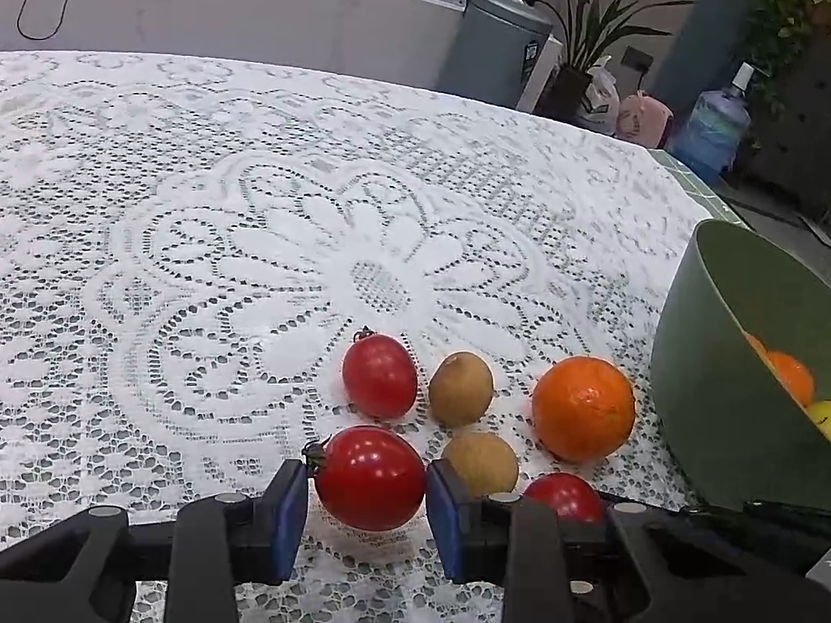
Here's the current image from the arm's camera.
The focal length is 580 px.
Any idea how wide the red tomato located at (x=367, y=475) is? -> 2.8 cm
The green bowl located at (x=738, y=433) and the red tomato located at (x=367, y=475): distance? -> 15.3 cm
From the camera, how far is the red tomato located at (x=367, y=475)? -> 14.5 cm
Along the viewing direction, how far away is the orange located at (x=583, y=398)? -> 21.2 cm
